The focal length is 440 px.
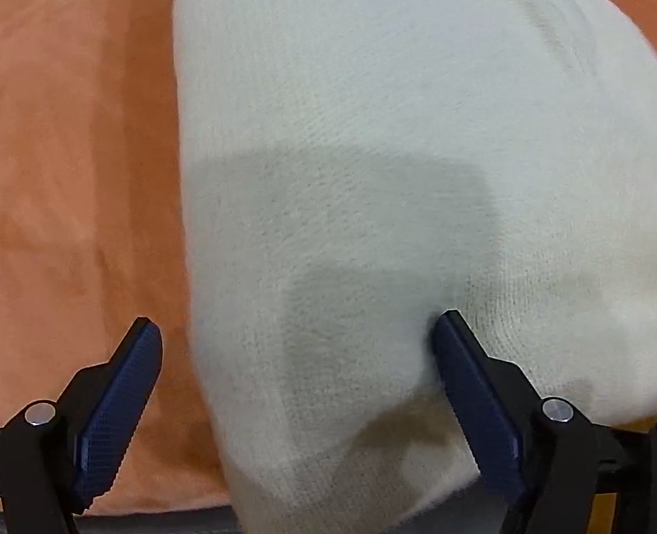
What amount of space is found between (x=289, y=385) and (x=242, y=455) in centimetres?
2.4

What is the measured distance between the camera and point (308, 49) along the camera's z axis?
0.116 metres

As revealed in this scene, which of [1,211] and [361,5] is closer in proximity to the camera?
[361,5]

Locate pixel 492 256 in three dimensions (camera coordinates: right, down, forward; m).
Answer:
(0.048, -0.002, 0.121)

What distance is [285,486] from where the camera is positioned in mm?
102

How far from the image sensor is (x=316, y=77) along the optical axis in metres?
0.115

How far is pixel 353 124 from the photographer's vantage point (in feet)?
0.375

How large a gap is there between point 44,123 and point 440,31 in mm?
186

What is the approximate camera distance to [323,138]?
0.112 m

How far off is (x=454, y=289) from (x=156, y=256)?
115mm

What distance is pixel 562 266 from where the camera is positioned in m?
0.128

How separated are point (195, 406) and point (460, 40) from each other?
0.163 meters

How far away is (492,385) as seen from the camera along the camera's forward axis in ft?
0.283

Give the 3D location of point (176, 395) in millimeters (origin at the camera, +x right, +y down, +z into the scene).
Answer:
(-55, 49, 152)

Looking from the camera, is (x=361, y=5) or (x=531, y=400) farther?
(x=361, y=5)

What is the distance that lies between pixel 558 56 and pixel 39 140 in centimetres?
23.8

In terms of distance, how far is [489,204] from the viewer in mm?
123

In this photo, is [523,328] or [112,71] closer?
[523,328]

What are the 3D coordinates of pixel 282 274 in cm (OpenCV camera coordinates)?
(-1.1, 0.2, 10.4)

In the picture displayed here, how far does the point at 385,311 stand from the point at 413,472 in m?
0.047

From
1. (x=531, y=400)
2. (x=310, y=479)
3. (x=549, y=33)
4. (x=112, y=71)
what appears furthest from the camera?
(x=112, y=71)

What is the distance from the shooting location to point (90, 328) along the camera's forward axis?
5.99 inches

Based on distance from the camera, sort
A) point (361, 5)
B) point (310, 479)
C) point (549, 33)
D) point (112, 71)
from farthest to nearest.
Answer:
point (112, 71)
point (549, 33)
point (361, 5)
point (310, 479)
